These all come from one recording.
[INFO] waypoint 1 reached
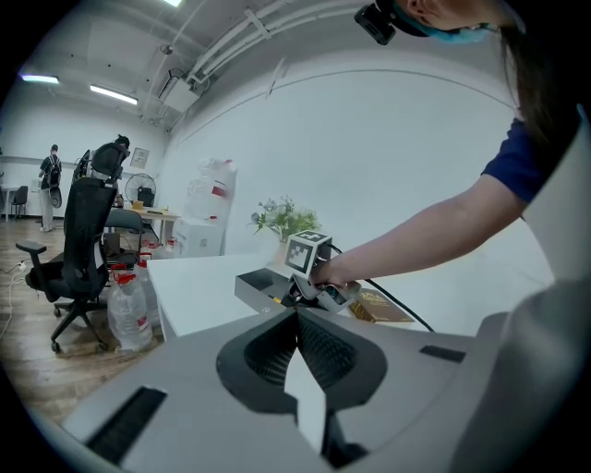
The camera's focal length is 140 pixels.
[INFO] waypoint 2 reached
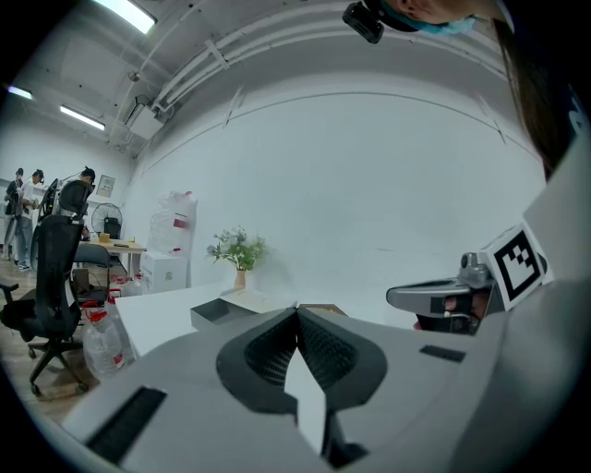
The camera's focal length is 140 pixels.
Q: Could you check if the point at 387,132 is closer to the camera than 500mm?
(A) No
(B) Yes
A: A
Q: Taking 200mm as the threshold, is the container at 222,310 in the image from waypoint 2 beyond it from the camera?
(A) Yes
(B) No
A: A
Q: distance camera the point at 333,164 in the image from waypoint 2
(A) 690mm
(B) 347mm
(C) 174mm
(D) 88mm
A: A
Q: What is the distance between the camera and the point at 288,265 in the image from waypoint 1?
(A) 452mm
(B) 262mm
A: B
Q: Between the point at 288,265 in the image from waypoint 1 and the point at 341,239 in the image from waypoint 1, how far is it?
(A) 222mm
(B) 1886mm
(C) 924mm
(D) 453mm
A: D
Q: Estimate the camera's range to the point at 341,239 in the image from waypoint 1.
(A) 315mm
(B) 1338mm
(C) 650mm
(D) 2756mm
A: C
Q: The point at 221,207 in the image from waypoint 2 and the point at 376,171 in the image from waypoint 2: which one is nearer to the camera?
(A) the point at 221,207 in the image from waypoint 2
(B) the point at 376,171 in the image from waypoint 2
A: B
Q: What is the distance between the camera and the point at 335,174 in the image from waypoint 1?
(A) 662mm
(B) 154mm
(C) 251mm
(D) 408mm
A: A
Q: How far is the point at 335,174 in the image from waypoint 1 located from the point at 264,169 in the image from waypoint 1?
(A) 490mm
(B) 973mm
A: A
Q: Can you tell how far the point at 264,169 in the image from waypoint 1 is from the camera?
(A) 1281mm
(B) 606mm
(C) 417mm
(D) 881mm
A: D
